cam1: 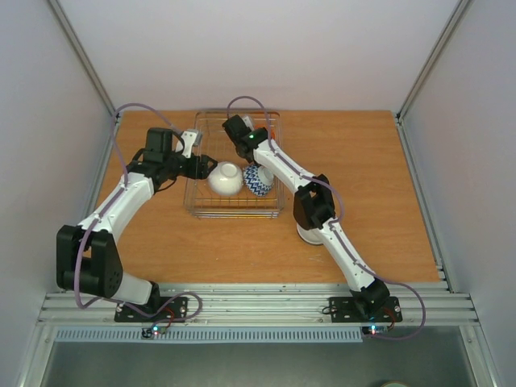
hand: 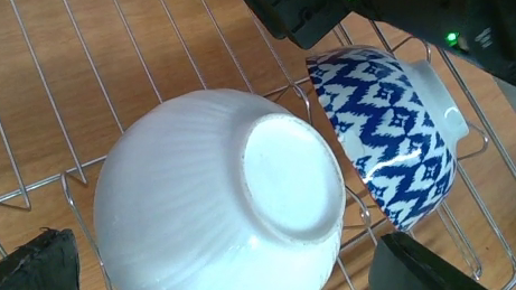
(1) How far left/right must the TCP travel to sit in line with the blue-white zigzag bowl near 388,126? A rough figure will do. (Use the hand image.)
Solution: 78 millimeters right
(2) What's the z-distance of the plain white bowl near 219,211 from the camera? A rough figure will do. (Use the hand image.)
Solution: ~160 millimeters
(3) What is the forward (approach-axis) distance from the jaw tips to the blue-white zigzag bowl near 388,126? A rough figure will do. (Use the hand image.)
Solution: ~115 millimeters
